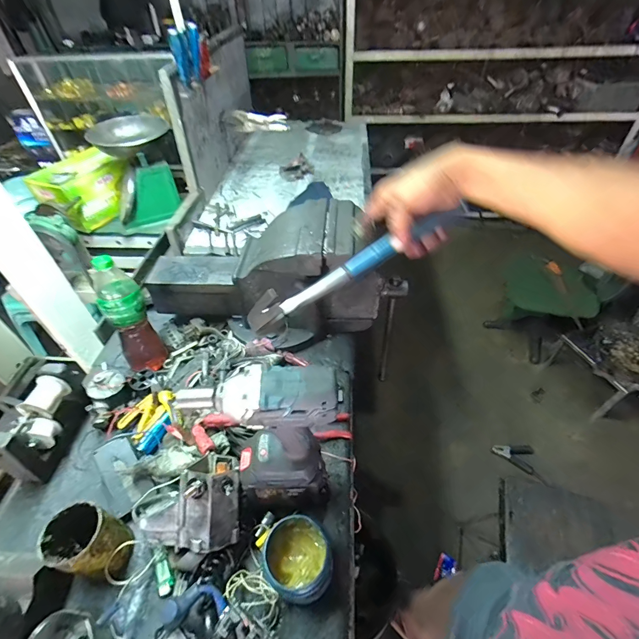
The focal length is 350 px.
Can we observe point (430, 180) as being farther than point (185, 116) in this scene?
No

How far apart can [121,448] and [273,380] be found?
0.403 m

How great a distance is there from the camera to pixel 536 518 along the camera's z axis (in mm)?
865

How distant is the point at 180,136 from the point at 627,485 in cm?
211.8

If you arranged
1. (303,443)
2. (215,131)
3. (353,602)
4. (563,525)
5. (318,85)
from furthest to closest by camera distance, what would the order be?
(318,85)
(215,131)
(563,525)
(353,602)
(303,443)

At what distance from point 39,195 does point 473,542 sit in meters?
2.011

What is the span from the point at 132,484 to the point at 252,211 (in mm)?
949

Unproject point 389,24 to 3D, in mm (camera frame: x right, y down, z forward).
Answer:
(439, -1848, 2195)

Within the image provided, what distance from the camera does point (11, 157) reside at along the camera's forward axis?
1700 mm

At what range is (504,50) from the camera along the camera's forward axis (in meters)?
2.141

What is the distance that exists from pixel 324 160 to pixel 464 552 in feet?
5.464

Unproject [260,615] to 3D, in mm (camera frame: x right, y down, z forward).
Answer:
(-80, 403, 476)

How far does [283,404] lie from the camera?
356mm

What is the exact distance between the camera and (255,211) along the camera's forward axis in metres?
1.258

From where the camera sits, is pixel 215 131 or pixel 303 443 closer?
pixel 303 443

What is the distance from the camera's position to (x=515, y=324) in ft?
6.683

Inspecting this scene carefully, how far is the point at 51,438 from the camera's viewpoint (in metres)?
0.597

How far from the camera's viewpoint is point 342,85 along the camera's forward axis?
7.727 ft

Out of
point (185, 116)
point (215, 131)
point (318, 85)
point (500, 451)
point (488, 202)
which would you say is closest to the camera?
point (488, 202)

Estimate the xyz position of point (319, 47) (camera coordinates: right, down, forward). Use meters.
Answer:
(0.001, -1.720, 2.212)

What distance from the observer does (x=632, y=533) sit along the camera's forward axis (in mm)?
955

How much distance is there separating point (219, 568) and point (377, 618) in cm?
63.7
